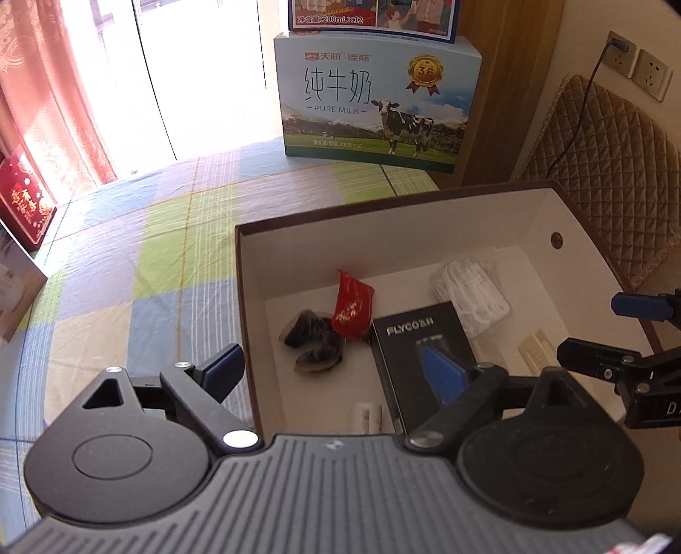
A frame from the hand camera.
Prompt: Does the red packet at pixel (353, 305) measure wider than 2 cm across?
Response: yep

Prompt: In this image, which is closer: the checked tablecloth at pixel (170, 238) or the black carton marked FLYCO at pixel (408, 336)?
Response: the black carton marked FLYCO

Prompt: Roughly how far is the checked tablecloth at pixel (170, 238) from the small white tube at pixel (367, 419) in the actual scene? Give it in centimeters.
Response: 34.2 cm

Prompt: What is the distance between the open box at pixel (425, 222) and the black carton marked FLYCO at pixel (408, 336), measured point to point? Give it in centimeters.
Response: 11.0 cm

